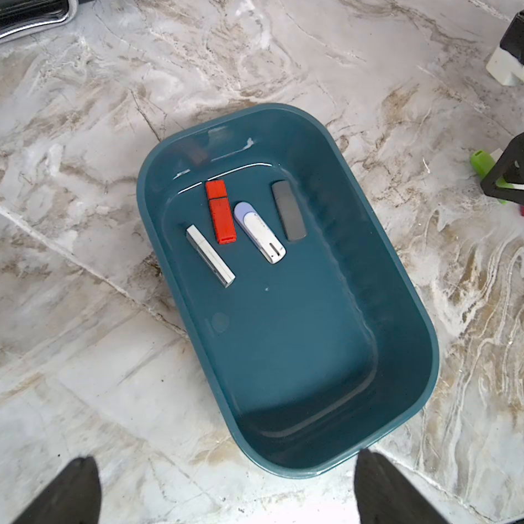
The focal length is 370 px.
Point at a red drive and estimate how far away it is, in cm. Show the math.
Pixel: (214, 186)
Opposite edges: (214, 180), (227, 242)
Apparent size = √((227 - 214)² + (242 - 180)²) = 63 px
Real size ≈ 5.4 cm
Distance from the camera = focal length · real size / apparent size = 370 · 5.4 / 63 = 31.7 cm
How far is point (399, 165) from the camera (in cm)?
37.4
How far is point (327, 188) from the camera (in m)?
0.316
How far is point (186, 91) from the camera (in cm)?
36.1
